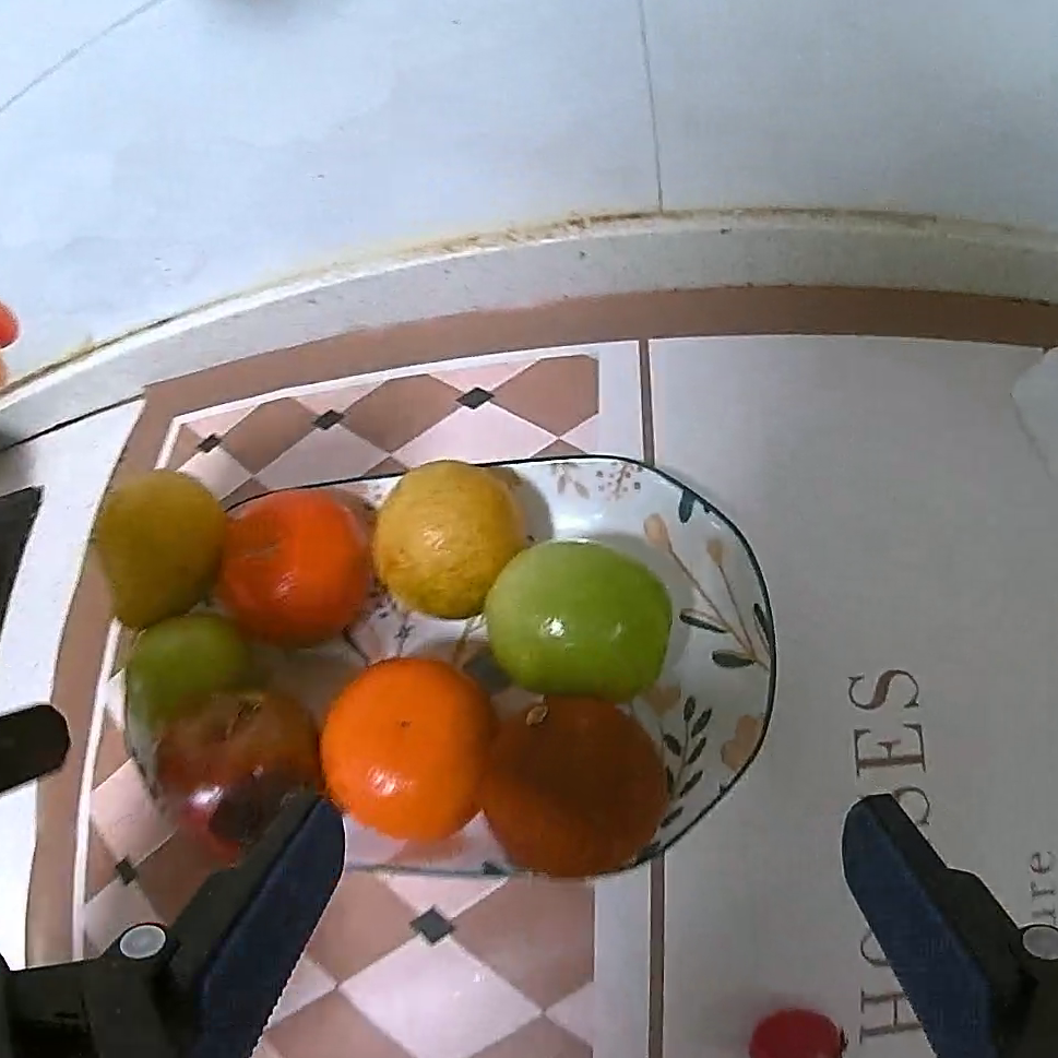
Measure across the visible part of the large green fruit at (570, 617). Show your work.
Real size ≈ 5.8 cm
Edge pixels: (486, 609), (670, 628)
Size in pixels = √((670 - 486)² + (628 - 609)²) = 185 px
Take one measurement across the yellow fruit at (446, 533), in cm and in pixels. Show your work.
Real size ≈ 5.5 cm
Edge pixels: (401, 601), (490, 471)
Size in pixels = √((490 - 401)² + (601 - 471)²) = 158 px
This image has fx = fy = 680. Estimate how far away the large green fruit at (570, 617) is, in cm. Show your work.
Depth = focal length · real size / size in pixels = 680 · 5.8 / 185 = 21.3 cm
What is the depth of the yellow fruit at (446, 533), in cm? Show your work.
Depth = focal length · real size / size in pixels = 680 · 5.5 / 158 = 23.7 cm
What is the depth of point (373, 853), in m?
0.21
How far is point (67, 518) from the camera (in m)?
0.34
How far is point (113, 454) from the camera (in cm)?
35.2
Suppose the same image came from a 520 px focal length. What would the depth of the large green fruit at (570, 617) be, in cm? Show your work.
Depth = focal length · real size / size in pixels = 520 · 5.8 / 185 = 16.3 cm
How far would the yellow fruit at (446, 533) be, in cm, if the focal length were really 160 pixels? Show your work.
Depth = focal length · real size / size in pixels = 160 · 5.5 / 158 = 5.6 cm
